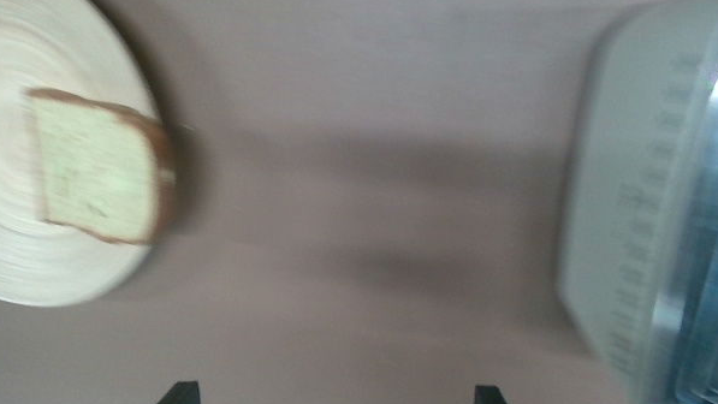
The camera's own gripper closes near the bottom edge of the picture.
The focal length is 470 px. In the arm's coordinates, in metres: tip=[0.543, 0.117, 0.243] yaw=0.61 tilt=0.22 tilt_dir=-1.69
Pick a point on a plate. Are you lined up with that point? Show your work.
Plate: pixel (47, 37)
Spot straight below the gripper: (398, 217)
Gap right in the picture ≈ -0.287 m
Gap up in the picture ≈ 0.151 m
Picture right, in the arm's axes = (cos(yaw), sin(yaw)) = (cos(0.61), sin(0.61)) = (0.820, 0.573)
Picture up, in the arm's axes = (-sin(yaw), cos(yaw)) = (-0.573, 0.820)
Move = gap right × picture right + gap up × picture up = -0.287 × (0.820, 0.573) + 0.151 × (-0.573, 0.820) = (-0.322, -0.041) m
Target = tip + move = (0.543, 0.117) + (-0.322, -0.041) = (0.221, 0.076) m
Length of the move = √((-0.322)² + (-0.041)²) = 0.325 m
Lined up (within 0.02 m)? 0.325 ≥ 0.02, so no
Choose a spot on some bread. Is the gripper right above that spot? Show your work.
Bread: pixel (106, 177)
Spot straight below the gripper: (398, 217)
Gap right in the picture ≈ -0.240 m
Gap up in the picture ≈ 0.039 m
Picture right, in the arm's axes = (cos(yaw), sin(yaw)) = (cos(0.61), sin(0.61)) = (0.820, 0.573)
Picture up, in the arm's axes = (-sin(yaw), cos(yaw)) = (-0.573, 0.820)
Move = gap right × picture right + gap up × picture up = -0.240 × (0.820, 0.573) + 0.039 × (-0.573, 0.820) = (-0.219, -0.106) m
Target = tip + move = (0.543, 0.117) + (-0.219, -0.106) = (0.324, 0.011) m
Length of the move = √((-0.219)² + (-0.106)²) = 0.243 m
Lined up (within 0.02 m)? 0.243 ≥ 0.02, so no
